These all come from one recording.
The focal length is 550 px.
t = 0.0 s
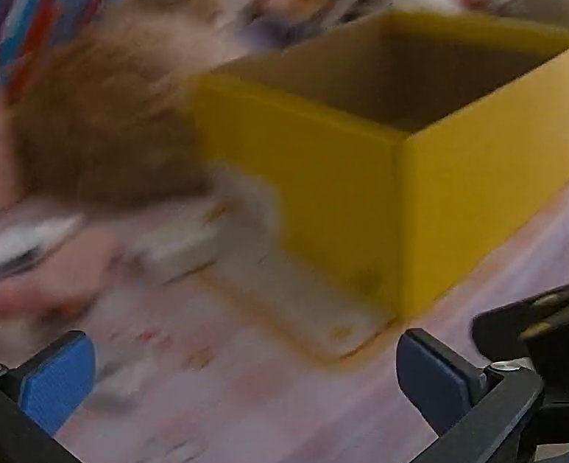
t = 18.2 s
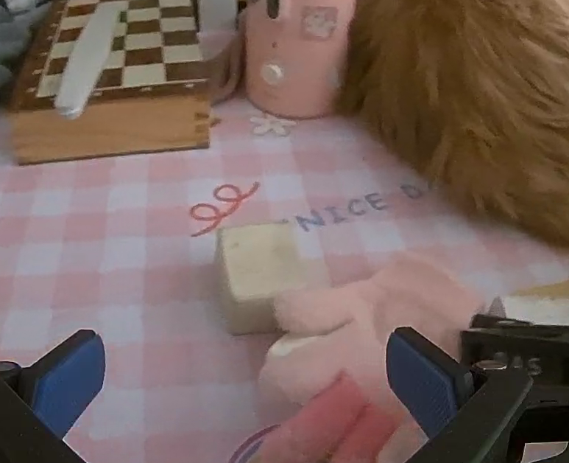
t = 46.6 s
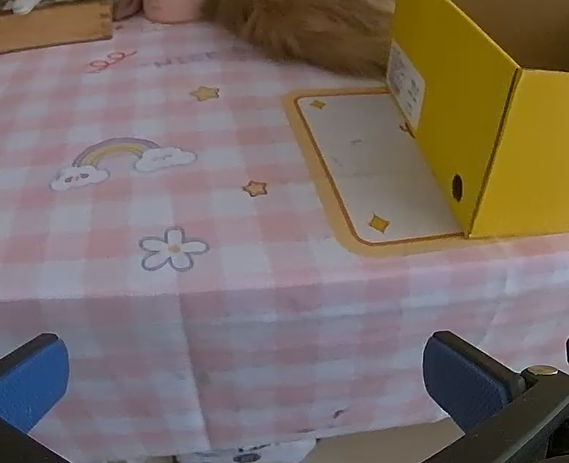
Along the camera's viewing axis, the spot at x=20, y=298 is 285 mm out.
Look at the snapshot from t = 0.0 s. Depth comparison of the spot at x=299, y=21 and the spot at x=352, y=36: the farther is the spot at x=299, y=21.
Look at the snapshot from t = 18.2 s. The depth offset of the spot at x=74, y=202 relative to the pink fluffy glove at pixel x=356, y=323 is 90 mm.
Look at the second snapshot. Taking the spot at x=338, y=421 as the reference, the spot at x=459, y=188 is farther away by 136 mm.
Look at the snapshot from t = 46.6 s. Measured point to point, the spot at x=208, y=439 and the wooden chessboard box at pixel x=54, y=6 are 473 mm apart.
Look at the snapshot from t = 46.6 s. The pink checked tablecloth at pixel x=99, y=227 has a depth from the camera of 334 mm.
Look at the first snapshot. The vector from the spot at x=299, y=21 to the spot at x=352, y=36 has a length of 385 mm.
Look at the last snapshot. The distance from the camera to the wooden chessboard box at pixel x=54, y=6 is 535 mm.
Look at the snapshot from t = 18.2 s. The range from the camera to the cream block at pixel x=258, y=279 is 279 mm.
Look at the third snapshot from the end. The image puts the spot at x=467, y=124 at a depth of 285 mm.
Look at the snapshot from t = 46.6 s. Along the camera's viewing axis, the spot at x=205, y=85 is 486 mm out.
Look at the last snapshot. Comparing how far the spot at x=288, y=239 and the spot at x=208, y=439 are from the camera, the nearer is the spot at x=288, y=239.
